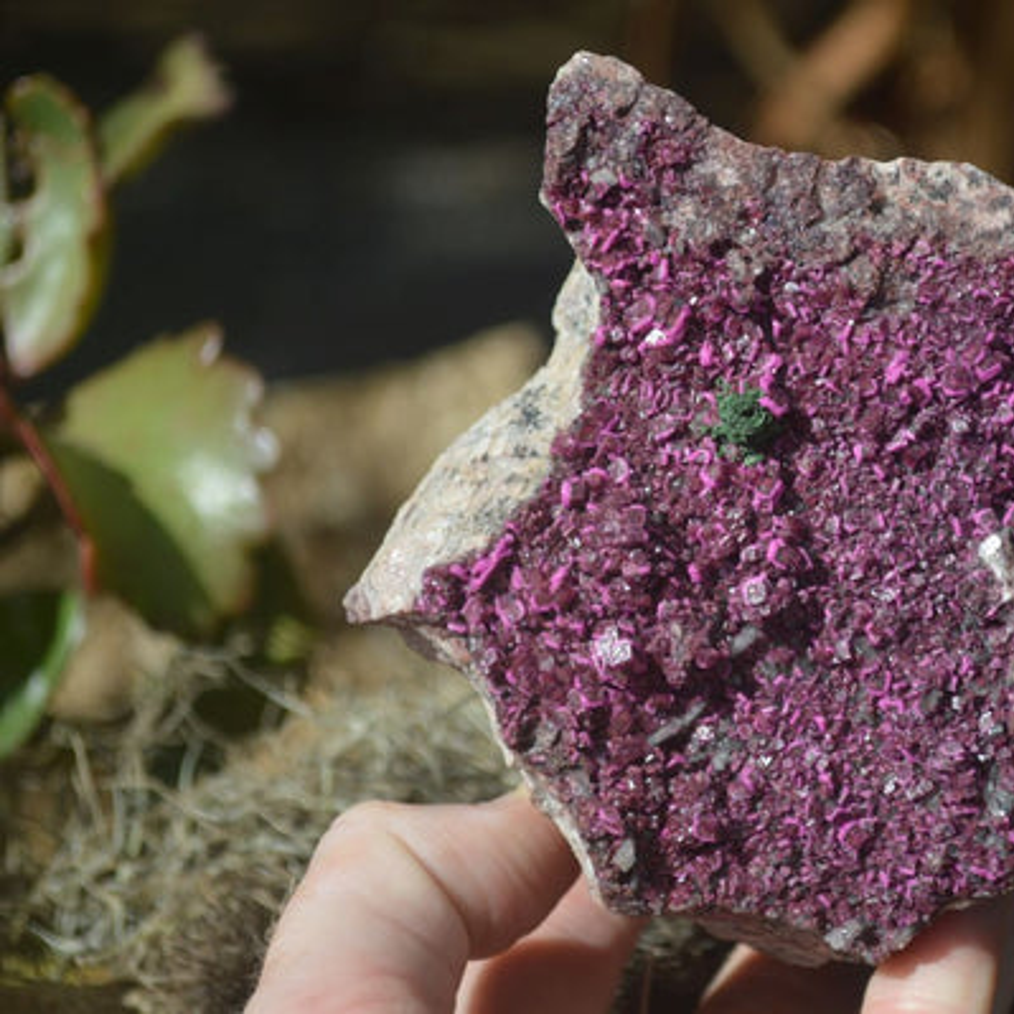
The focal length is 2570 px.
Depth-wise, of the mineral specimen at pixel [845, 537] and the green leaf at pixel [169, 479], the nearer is the mineral specimen.
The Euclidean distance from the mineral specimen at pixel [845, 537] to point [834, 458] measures 0.9 cm.
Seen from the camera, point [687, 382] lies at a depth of 30.0 cm.
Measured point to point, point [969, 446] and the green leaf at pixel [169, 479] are 15.9 cm apart.
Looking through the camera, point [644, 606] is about 29.9 cm away.
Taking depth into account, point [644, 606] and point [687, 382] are 2.7 cm apart.
